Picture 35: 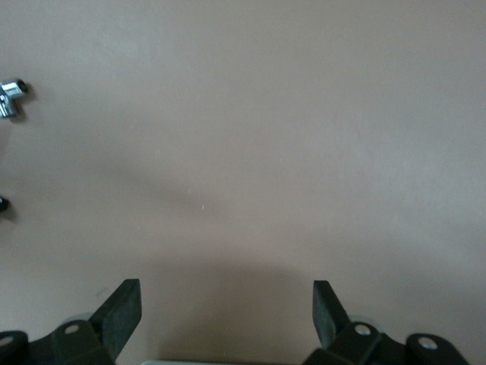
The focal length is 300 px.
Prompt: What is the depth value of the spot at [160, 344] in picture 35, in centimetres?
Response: 38.8

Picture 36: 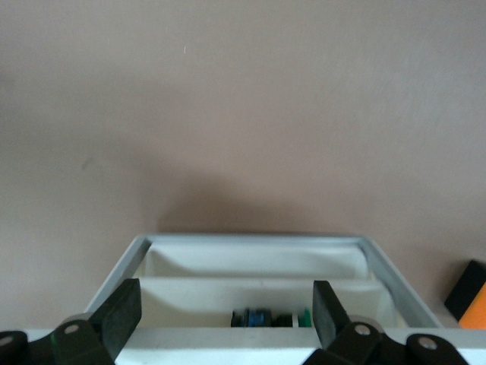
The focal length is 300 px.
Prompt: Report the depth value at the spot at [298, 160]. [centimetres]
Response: 33.3

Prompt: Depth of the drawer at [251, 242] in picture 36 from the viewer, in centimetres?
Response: 35.0

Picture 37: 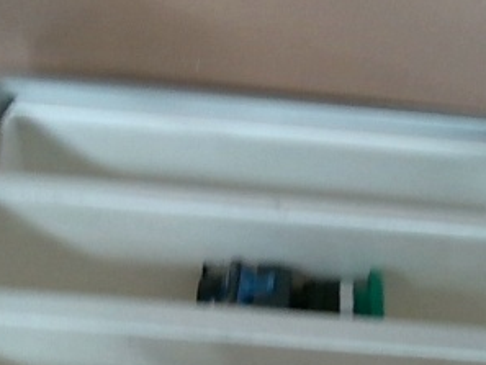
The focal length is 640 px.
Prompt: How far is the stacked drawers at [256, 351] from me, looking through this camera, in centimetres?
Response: 20.1

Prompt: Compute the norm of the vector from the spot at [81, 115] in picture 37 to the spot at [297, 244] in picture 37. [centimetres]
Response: 12.5

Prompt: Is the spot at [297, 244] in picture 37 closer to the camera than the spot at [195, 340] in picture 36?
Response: No

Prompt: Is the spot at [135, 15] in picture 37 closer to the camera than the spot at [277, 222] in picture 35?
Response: Yes

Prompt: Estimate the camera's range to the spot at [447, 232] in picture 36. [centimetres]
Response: 35.3

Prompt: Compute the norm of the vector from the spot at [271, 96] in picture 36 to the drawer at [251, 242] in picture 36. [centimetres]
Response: 16.7

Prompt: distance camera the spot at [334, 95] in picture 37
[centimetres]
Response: 32.6

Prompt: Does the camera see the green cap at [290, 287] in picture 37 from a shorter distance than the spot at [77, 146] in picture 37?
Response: Yes

